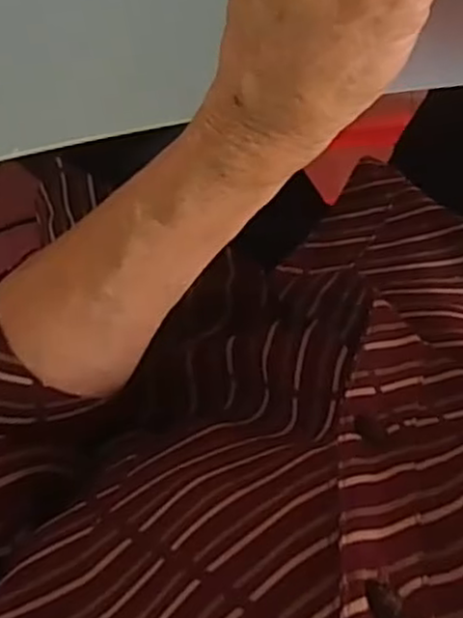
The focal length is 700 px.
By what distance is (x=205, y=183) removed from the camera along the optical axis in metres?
0.212

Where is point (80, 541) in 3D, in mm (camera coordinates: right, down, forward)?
(-48, 73, 255)

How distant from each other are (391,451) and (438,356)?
0.232 feet

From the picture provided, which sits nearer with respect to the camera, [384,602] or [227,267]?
[384,602]

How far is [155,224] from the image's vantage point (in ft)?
0.749

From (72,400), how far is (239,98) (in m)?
0.143

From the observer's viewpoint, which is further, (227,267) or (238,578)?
(227,267)

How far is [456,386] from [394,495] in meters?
0.081

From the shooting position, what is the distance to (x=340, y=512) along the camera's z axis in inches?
9.22

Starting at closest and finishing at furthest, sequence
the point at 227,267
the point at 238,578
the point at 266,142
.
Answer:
the point at 266,142
the point at 238,578
the point at 227,267

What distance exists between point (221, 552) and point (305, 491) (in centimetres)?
3.5

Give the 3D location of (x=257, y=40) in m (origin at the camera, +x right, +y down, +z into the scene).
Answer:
(0.007, -0.071, 0.177)

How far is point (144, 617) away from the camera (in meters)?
0.220

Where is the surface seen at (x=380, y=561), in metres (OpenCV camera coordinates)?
(0.046, 0.074, 0.226)

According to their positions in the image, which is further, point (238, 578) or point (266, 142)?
point (238, 578)

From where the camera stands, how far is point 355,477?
25.2cm

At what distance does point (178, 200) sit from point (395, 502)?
0.415 ft

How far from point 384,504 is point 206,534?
59 mm

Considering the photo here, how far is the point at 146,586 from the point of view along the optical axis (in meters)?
0.229

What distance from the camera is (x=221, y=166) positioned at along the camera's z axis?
0.206m

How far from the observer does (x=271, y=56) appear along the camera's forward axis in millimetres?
177

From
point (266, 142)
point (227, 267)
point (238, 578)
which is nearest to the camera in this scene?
point (266, 142)

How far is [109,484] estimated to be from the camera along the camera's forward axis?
11.14 inches
